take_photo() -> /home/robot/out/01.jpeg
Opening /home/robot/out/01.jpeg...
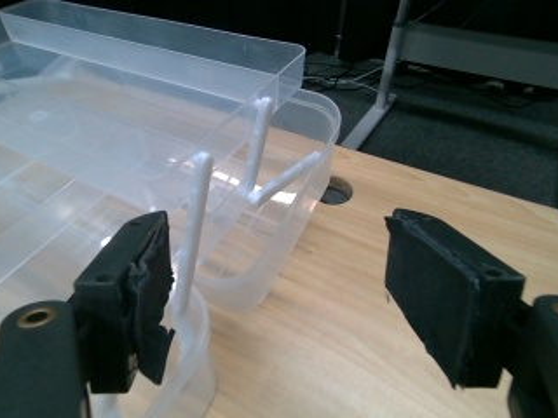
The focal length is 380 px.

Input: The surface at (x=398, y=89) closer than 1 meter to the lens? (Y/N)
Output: N
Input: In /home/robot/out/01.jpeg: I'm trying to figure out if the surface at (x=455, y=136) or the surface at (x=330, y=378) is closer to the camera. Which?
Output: surface at (x=330, y=378)
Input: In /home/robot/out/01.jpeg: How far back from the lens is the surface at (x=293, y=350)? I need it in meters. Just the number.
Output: 0.3
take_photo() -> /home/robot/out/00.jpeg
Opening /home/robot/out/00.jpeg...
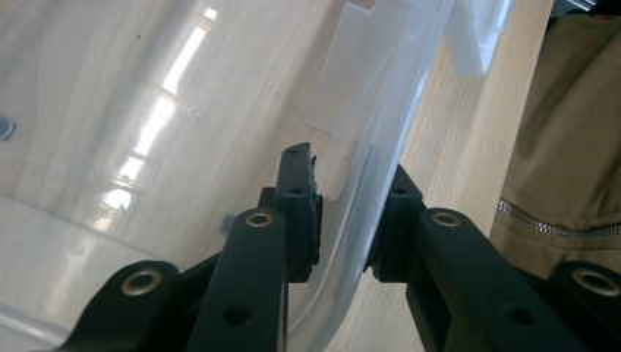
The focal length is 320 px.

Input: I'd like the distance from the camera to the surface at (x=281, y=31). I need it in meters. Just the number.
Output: 0.2
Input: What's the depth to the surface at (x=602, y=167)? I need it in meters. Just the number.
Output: 0.2
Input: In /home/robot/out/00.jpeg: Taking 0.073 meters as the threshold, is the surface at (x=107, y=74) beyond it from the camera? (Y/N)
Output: Y
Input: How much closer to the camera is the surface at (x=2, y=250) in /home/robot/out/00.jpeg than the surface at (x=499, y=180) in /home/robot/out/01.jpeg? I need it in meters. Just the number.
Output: 1.3
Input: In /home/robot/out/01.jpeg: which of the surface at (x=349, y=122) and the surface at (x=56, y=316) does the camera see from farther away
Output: surface at (x=349, y=122)
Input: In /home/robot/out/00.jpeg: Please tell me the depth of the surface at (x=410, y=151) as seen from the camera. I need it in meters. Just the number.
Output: 0.2
